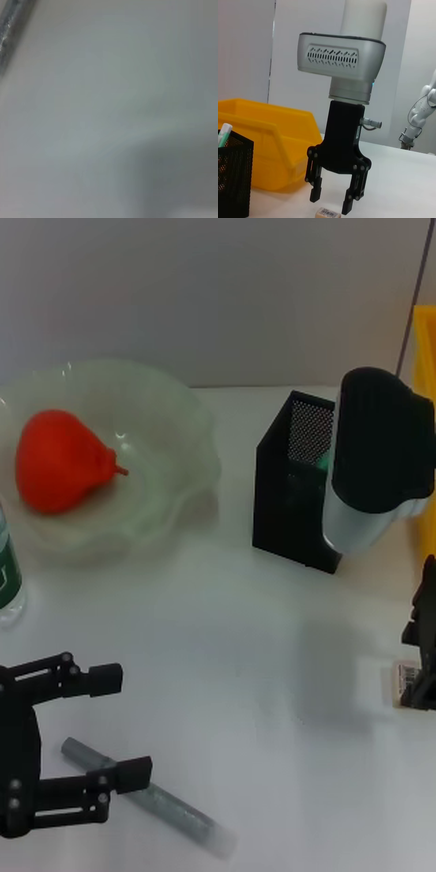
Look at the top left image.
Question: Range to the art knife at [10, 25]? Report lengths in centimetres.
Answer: That's 22.0 cm.

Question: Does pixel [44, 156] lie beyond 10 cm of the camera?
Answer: yes

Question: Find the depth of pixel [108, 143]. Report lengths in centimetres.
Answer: Depth: 21.4 cm.

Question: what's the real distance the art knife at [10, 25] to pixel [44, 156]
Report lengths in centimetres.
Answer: roughly 8.2 cm

